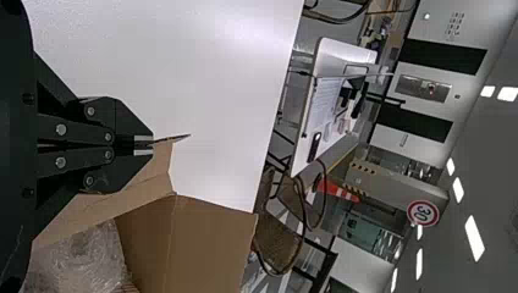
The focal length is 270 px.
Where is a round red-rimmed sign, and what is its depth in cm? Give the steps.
Pixel: (423, 214)
Edge pixels: (423, 200), (423, 226)
Apparent size = 226 − 200 = 26 px
True size ≈ 43.9 cm
Distance = focal length × true size / apparent size = 270 × 43.9 / 26 = 455.9 cm
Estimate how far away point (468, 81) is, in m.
8.091
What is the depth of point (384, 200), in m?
7.570
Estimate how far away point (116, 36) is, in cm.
24.8
